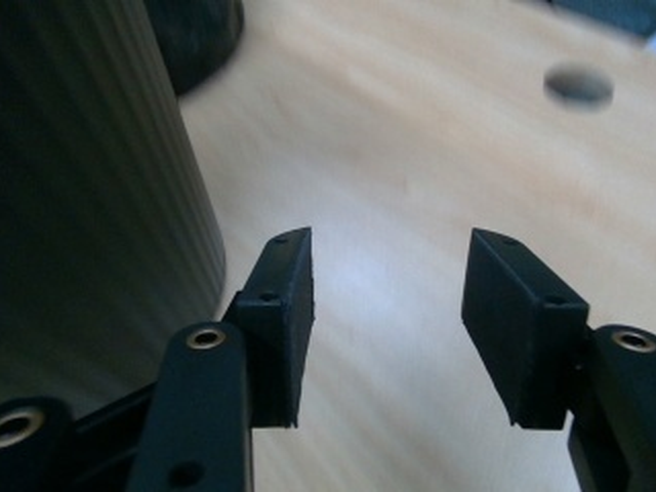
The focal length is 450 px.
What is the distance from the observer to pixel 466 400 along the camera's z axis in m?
0.203

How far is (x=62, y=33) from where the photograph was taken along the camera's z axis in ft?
0.337

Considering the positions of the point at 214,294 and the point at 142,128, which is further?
the point at 214,294

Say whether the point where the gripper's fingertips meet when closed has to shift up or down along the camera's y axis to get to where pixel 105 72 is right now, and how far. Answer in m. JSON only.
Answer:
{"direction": "up", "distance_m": 0.054}

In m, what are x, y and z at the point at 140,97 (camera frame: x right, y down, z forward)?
(-0.058, -0.046, 0.139)

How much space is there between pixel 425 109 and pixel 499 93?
0.194 ft

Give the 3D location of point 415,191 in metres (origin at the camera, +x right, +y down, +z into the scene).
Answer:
(0.055, -0.034, 0.277)

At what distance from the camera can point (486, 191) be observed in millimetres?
273

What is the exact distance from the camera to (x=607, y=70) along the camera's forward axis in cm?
33.4

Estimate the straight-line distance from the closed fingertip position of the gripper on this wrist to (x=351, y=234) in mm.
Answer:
150

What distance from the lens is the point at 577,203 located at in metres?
0.262

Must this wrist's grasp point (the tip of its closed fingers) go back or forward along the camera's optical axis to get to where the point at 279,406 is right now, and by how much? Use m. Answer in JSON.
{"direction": "back", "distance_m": 0.031}

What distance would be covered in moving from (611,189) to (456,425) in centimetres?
17.9

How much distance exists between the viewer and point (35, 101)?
0.331 feet

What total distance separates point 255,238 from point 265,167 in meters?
0.059

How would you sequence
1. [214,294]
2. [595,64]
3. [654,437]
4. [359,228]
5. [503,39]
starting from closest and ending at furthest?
1. [654,437]
2. [214,294]
3. [359,228]
4. [595,64]
5. [503,39]

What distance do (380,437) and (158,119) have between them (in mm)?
157

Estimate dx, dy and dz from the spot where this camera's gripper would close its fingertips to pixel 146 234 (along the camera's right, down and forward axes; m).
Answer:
(-0.077, -0.012, 0.047)

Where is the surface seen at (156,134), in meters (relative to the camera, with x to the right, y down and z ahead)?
(-0.058, -0.038, 0.152)

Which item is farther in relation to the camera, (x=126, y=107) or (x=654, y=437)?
(x=126, y=107)

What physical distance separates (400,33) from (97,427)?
0.392m

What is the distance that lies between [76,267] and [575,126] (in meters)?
0.311

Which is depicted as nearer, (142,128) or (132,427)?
(132,427)

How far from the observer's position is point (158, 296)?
179mm

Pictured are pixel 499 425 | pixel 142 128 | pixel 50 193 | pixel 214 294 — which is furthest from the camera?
pixel 214 294

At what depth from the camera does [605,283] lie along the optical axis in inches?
9.10

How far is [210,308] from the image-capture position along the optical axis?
0.231 metres
